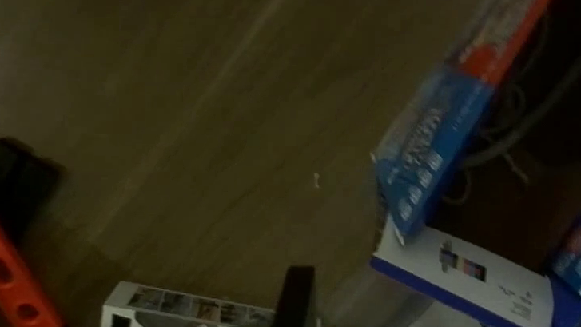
Of pixel (421, 90) and pixel (389, 223), the one sitting further away is pixel (421, 90).
In camera coordinates, pixel (451, 63) has a depth of 51.5 cm.
The range from the camera to pixel (451, 168) is 41.1 cm.
In camera coordinates, pixel (495, 148) has a depth of 61.3 cm.
From the lens, pixel (316, 161) is about 63.7 cm away.
From where the picture was taken, pixel (451, 20) is about 59.1 cm away.
The distance separating pixel (451, 168) and pixel (495, 148) is roughly 22.8 cm.
The 3D distance between pixel (316, 161) and pixel (451, 63) comes to 18.9 cm.
